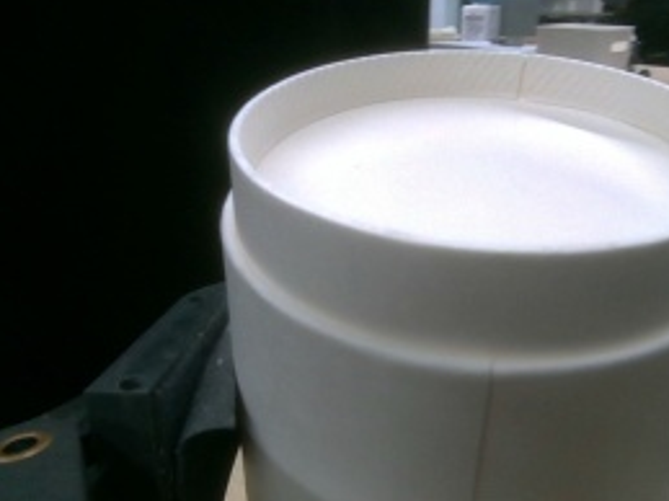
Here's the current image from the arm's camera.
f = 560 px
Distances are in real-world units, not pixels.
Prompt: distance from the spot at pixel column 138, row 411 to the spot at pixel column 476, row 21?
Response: Approximately 187.1 cm

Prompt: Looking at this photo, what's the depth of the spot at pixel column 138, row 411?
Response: Approximately 6.6 cm

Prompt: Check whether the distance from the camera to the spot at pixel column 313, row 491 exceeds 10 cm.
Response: No

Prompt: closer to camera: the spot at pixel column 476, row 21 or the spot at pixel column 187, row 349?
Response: The spot at pixel column 187, row 349

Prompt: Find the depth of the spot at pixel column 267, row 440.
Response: Approximately 6.7 cm

